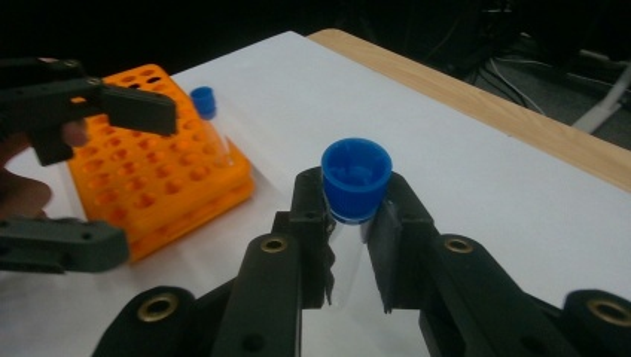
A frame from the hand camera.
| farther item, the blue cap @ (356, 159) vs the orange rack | orange rack |
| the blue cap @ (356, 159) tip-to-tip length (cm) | 2 |
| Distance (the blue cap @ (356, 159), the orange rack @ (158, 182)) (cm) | 22 |
